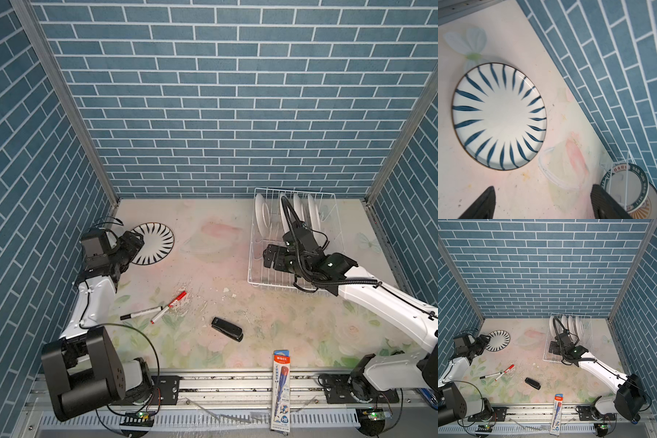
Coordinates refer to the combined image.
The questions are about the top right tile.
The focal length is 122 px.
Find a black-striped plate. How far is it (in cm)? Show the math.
Pixel: (498, 116)
Edge pixels: (459, 139), (539, 93)
Apparent size = sqrt((539 - 459)^2 + (139 - 93)^2) = 92 px
Physical size ≈ 20.4 cm
Depth = focal length * physical size / apparent size = 122 * 20.4 / 92 = 27.1 cm
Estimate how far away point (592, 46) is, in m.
0.369
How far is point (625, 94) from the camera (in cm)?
42.7
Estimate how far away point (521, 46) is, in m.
0.330
